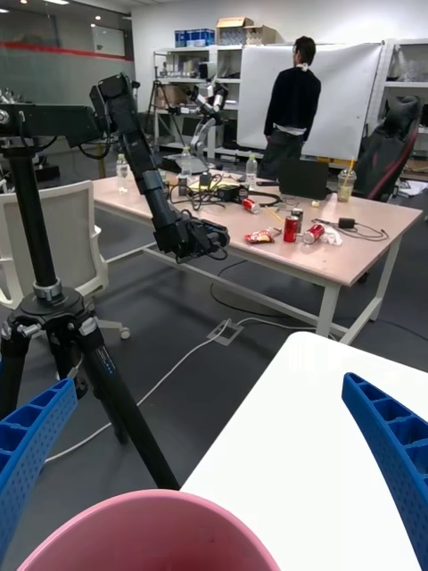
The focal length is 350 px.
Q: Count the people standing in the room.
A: One person.
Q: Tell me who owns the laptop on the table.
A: The photo doesn't show who owns the laptop.
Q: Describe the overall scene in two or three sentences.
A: This looks like a robotics lab or workshop with a black robotic arm mounted on a tripod beside a long, cluttered table. Drink cans, cables and a laptop sit on the table, and a person in dark clothes stands behind it near a large white board. In the foreground are a white surface, a pink round container and two blue gripper fingers.
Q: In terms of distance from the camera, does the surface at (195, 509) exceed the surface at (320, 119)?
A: No
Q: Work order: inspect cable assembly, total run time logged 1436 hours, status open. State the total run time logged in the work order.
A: The total run time logged is 1436 hours.
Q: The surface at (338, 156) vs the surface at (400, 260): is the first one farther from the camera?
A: Yes
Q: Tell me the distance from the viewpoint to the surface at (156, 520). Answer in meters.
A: 0.24 metres
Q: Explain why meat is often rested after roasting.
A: Resting lets the juices settle back into the meat, so less runs out when it is sliced.
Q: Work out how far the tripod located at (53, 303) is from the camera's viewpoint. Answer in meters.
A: 0.60 metres
